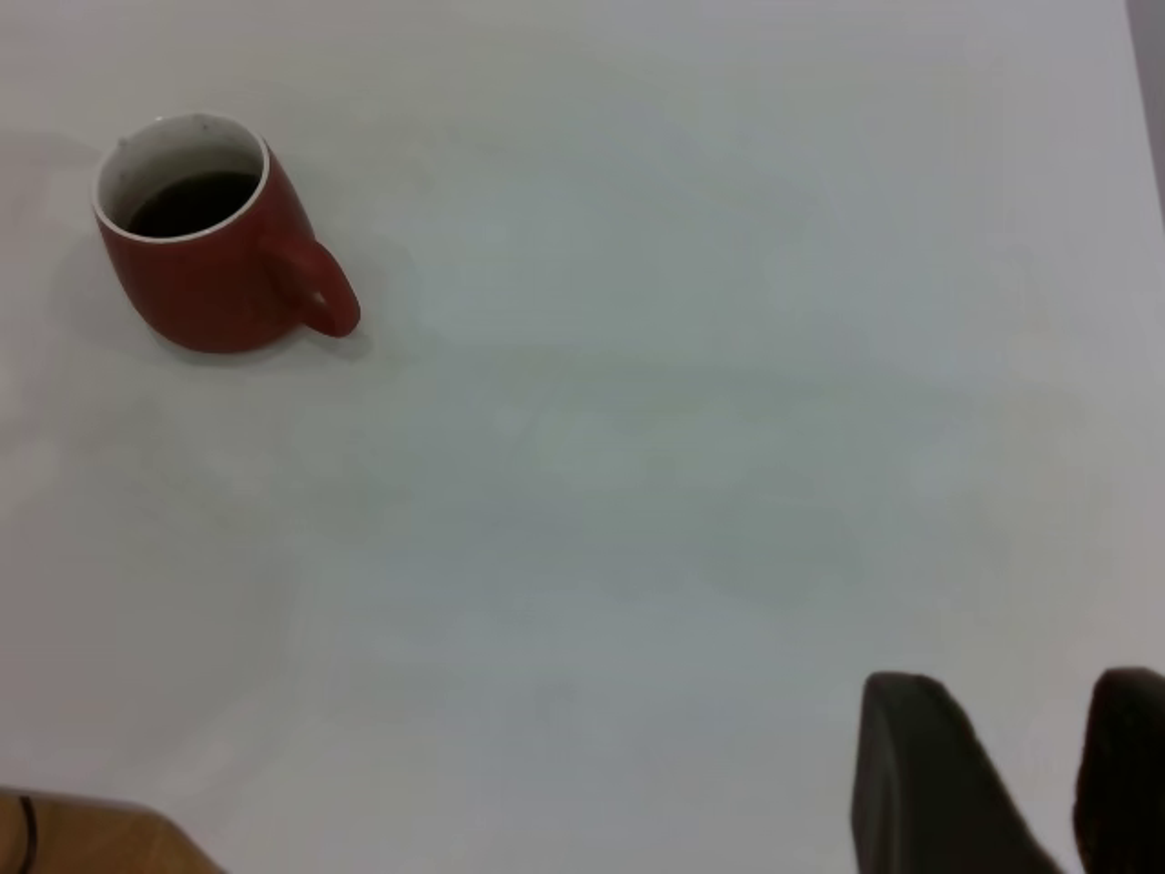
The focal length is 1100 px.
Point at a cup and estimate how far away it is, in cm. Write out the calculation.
Pixel: (201, 274)
Edge pixels: (128, 298), (300, 198)
Span in the image = √((300 − 128)² + (298 − 198)²) = 199 px
Actual span ≈ 9.6 cm
Depth = focal length × actual span / span in the image = 1100 × 9.6 / 199 = 53.1 cm
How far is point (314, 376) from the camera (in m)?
0.574
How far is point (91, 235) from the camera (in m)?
0.615
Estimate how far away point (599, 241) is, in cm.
61.9
